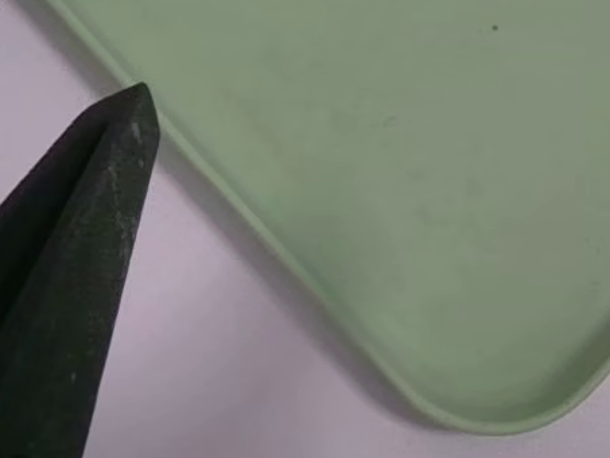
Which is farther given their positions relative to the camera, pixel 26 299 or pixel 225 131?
pixel 225 131

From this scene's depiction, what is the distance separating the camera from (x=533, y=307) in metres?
0.231

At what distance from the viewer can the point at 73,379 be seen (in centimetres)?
9.6

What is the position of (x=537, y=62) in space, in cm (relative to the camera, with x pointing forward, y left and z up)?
(23.7, -6.6, 4.7)

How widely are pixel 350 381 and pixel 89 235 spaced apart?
0.468ft

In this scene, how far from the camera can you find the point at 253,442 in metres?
0.230

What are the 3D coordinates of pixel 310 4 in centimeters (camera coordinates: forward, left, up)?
(23.9, -0.2, 6.3)

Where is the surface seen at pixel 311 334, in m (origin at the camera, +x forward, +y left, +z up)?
(0.233, -0.003, -0.027)

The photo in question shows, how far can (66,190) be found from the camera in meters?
0.101

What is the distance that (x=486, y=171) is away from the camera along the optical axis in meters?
0.235

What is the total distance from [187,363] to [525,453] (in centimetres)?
9.1

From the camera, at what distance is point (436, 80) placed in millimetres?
237

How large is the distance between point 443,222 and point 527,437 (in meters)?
0.061

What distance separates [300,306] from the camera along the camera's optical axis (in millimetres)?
234

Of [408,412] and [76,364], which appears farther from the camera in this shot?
[408,412]

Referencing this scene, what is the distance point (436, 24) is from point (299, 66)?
40 mm

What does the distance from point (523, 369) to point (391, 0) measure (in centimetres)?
10.7

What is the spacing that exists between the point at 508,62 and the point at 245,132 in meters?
0.076

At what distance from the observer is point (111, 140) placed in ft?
0.355

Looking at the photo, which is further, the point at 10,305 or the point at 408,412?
the point at 408,412

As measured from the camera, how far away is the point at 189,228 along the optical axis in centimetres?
23.6
